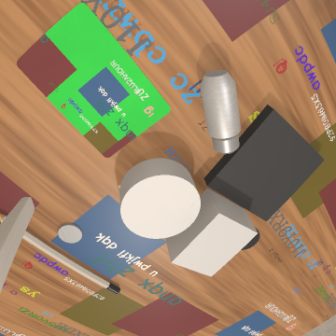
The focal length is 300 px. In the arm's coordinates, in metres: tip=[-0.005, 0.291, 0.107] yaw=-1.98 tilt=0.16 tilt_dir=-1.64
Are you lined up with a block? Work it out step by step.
Block: pixel (212, 235)
Going straight down, the gripper lands at: (157, 97)
Gap right in the image ≈ 0.031 m
Gap up in the image ≈ -0.092 m
Image right, in the arm's axes = (cos(yaw), sin(yaw)) = (cos(-1.98), sin(-1.98)) = (-0.398, -0.917)
Image up, in the arm's axes = (-sin(yaw), cos(yaw)) = (0.917, -0.398)
Move = gap right × image right + gap up × image up = 0.031 × (-0.398, -0.917) + (-0.092) × (0.917, -0.398) = (-0.097, 0.008) m
Target = tip + move = (-0.005, 0.291) + (-0.097, 0.008) = (-0.102, 0.299) m
Length of the move = √((-0.097)² + 0.008²) = 0.097 m
Lined up (within 0.02 m)? 0.097 ≥ 0.02, so no
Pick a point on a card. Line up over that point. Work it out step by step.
Card: pixel (93, 81)
Going straight down, the gripper lands at: (157, 97)
Gap right in the image ≈ -0.038 m
Gap up in the image ≈ 0.014 m
Image right, in the arm's axes = (cos(yaw), sin(yaw)) = (cos(-1.98), sin(-1.98)) = (-0.398, -0.917)
Image up, in the arm's axes = (-sin(yaw), cos(yaw)) = (0.917, -0.398)
Move = gap right × image right + gap up × image up = -0.038 × (-0.398, -0.917) + 0.014 × (0.917, -0.398) = (0.028, 0.029) m
Target = tip + move = (-0.005, 0.291) + (0.028, 0.029) = (0.023, 0.320) m
Length of the move = √(0.028² + 0.029²) = 0.040 m
Already lined up (within 0.02 m)? 0.040 ≥ 0.02, so no
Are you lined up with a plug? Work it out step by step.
Plug: pixel (221, 110)
Going straight down, the gripper lands at: (157, 97)
Gap right in the image ≈ 0.034 m
Gap up in the image ≈ -0.004 m
Image right, in the arm's axes = (cos(yaw), sin(yaw)) = (cos(-1.98), sin(-1.98)) = (-0.398, -0.917)
Image up, in the arm's axes = (-sin(yaw), cos(yaw)) = (0.917, -0.398)
Move = gap right × image right + gap up × image up = 0.034 × (-0.398, -0.917) + (-0.004) × (0.917, -0.398) = (-0.017, -0.030) m
Target = tip + move = (-0.005, 0.291) + (-0.017, -0.030) = (-0.022, 0.261) m
Length of the move = √((-0.017)² + (-0.030)²) = 0.034 m
Lined up (within 0.02 m)? 0.034 ≥ 0.02, so no
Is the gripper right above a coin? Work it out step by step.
Coin: pixel (70, 232)
Going straight down, the gripper lands at: (157, 97)
Gap right in the image ≈ -0.073 m
Gap up in the image ≈ -0.099 m
Image right, in the arm's axes = (cos(yaw), sin(yaw)) = (cos(-1.98), sin(-1.98)) = (-0.398, -0.917)
Image up, in the arm's axes = (-sin(yaw), cos(yaw)) = (0.917, -0.398)
Move = gap right × image right + gap up × image up = -0.073 × (-0.398, -0.917) + (-0.099) × (0.917, -0.398) = (-0.062, 0.106) m
Target = tip + move = (-0.005, 0.291) + (-0.062, 0.106) = (-0.067, 0.397) m
Length of the move = √((-0.062)² + 0.106²) = 0.123 m
Lined up (within 0.02 m)? 0.123 ≥ 0.02, so no
